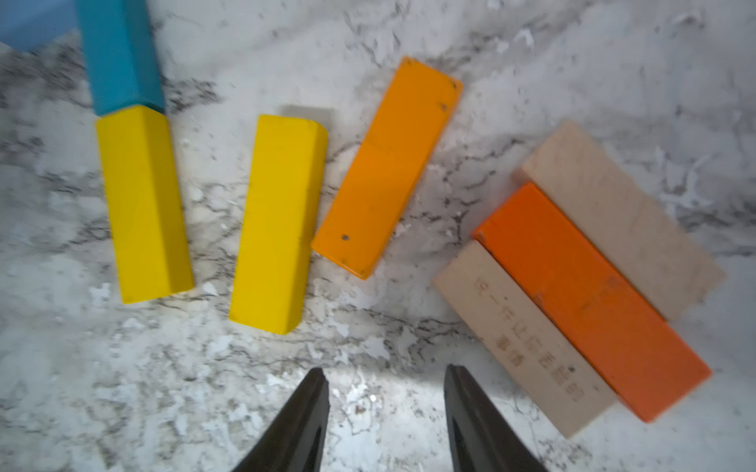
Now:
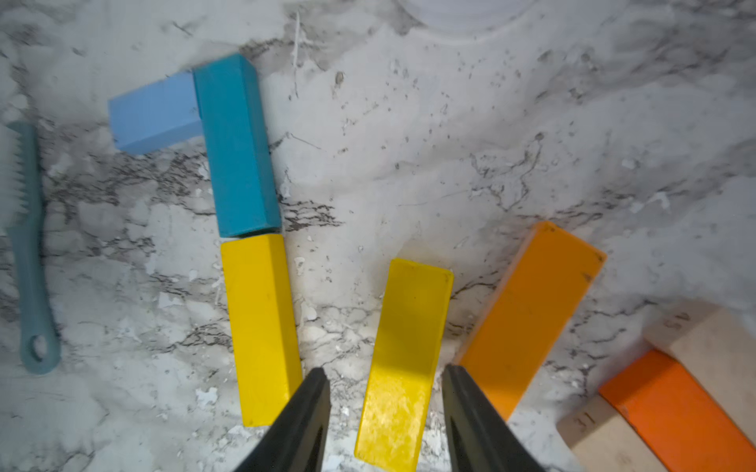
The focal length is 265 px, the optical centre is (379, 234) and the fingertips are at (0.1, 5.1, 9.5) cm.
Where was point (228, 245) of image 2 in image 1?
[102, 122]
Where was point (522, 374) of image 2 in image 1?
[386, 212]
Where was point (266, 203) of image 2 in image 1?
[139, 74]
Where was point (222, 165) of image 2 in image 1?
[92, 38]
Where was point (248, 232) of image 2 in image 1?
[121, 106]
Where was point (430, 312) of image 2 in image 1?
[295, 160]
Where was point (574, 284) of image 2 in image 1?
[433, 116]
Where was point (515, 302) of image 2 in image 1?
[378, 140]
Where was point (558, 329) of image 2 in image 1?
[420, 162]
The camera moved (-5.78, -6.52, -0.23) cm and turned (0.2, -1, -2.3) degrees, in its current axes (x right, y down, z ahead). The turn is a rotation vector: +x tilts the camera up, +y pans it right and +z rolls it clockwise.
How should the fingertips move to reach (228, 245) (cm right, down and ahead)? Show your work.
In image 1: (102, 122)
Lens distortion: small
Corrected for the turn = (102, 122) rotated by (-0.2, 1, 2.3) degrees = (116, 114)
Shift in y = 114 - 245 = -131 px
Pixels from centre = 114 - 234 = -120 px
Depth = (focal length × move down - pixels from centre × move ahead) / shift = (265 × (-6.52) - (-120) × (-0.23)) / (-131) = (-1727.8 - 27.6) / (-131) = -1755.4 / (-131) = 13.4 cm
Right of the camera = (x - centre x) × depth / focal length = (228 - 379) × 13.4 / 265 = -7.6 cm
Down from the camera = (y - centre y) × depth / focal length = (245 - 234) × 13.4 / 265 = 0.6 cm
Offset = (right, down, depth) - fingertips = (-7.6, 0.6, 13.4) - (0.1, 5.1, 9.5) = (-7.7, -4.5, 3.9) cm
Between the fingers? no
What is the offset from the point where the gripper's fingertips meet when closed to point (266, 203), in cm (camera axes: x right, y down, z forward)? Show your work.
In image 1: (139, 74)
Lens distortion: small
Corrected for the turn = (139, 74) rotated by (-0.2, 1, 2.3) degrees = (154, 68)
Shift in y = 68 - 203 = -135 px
Pixels from centre = 68 - 234 = -166 px
Depth = (focal length × move down - pixels from centre × move ahead) / shift = (265 × (-6.52) - (-166) × (-0.23)) / (-135) = (-1727.8 - 38.18) / (-135) = -1765.98 / (-135) = 13.1 cm
Right of the camera = (x - centre x) × depth / focal length = (266 - 379) × 13.1 / 265 = -5.6 cm
Down from the camera = (y - centre y) × depth / focal length = (203 - 234) × 13.1 / 265 = -1.5 cm
Offset = (right, down, depth) - fingertips = (-5.6, -1.5, 13.1) - (0.1, 5.1, 9.5) = (-5.7, -6.6, 3.6) cm
Between the fingers? no
